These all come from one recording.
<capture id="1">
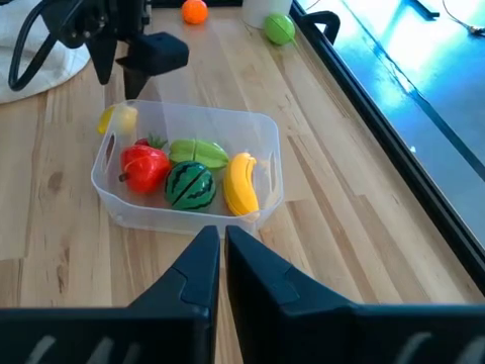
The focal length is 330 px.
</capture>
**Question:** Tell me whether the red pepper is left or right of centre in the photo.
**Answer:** left

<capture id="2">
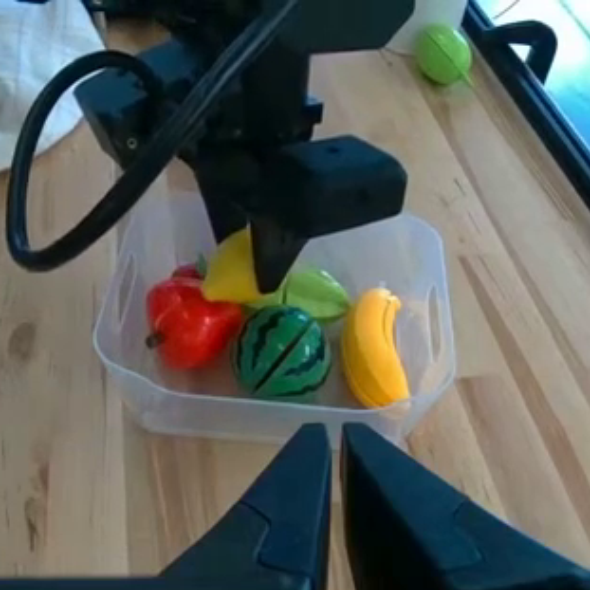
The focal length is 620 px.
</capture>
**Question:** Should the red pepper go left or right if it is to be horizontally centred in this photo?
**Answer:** right

